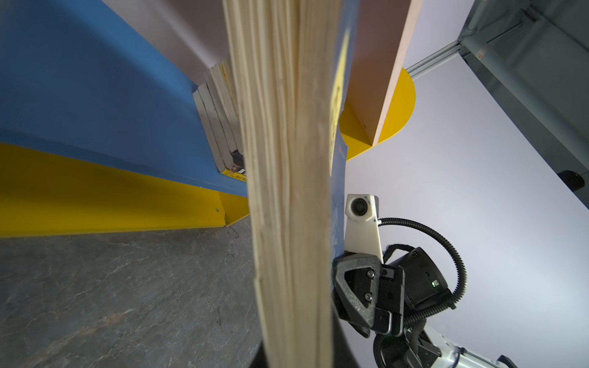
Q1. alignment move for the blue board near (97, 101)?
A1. left by 16.4 cm, up by 6.6 cm

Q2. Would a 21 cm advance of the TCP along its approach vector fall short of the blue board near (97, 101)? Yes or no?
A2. no

